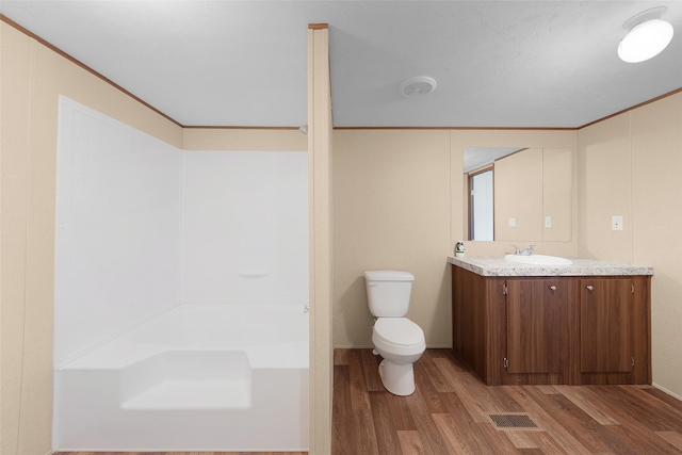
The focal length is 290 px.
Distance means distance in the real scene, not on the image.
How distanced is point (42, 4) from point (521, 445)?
309cm

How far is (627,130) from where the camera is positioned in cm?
230

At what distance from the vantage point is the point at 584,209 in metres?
2.69

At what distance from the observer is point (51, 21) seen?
1316 millimetres

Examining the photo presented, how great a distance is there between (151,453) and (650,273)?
3.41 metres

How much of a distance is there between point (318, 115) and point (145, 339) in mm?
1955

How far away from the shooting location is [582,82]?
6.19 ft

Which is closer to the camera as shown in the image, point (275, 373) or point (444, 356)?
point (275, 373)

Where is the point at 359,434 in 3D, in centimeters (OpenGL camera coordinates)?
(11, -118, -165)

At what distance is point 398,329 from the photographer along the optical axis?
7.01 feet

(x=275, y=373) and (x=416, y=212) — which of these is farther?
(x=416, y=212)

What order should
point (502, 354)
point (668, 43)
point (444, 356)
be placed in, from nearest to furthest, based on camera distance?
point (668, 43) → point (502, 354) → point (444, 356)

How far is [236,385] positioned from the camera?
1.74 m

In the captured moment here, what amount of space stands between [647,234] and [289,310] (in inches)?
113

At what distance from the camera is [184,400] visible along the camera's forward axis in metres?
1.58

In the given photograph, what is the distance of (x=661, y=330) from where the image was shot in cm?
208

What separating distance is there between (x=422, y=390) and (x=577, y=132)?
2.76 meters

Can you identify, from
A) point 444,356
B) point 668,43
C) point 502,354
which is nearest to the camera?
point 668,43

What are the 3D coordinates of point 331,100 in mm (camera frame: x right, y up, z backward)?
(-67, 936, -2137)

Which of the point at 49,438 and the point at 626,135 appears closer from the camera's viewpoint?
the point at 49,438

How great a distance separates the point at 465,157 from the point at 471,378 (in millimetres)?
1934

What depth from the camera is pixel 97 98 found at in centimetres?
178

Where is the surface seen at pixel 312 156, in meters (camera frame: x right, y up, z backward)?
(-0.13, 0.32, -1.29)
